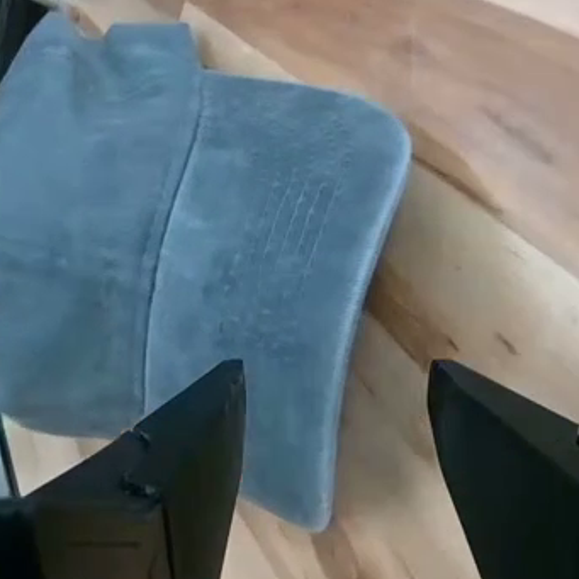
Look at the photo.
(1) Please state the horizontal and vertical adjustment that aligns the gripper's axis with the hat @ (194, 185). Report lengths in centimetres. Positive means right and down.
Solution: -4.0, -2.7
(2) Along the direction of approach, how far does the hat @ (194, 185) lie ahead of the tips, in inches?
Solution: 2.6
